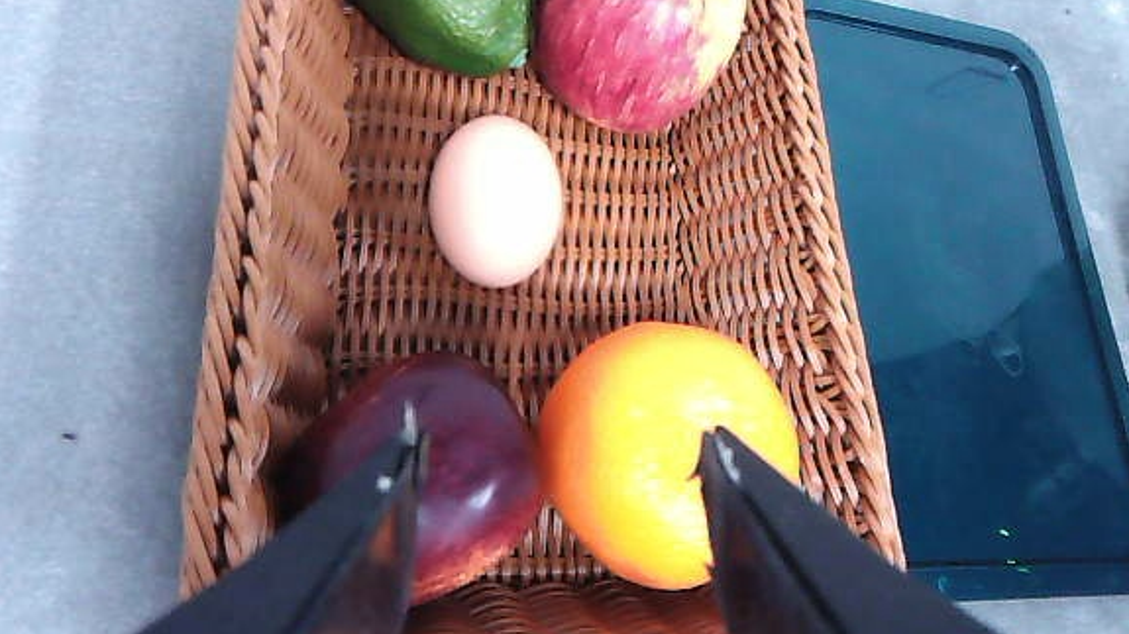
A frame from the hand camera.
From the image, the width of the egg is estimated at 0.043 m.
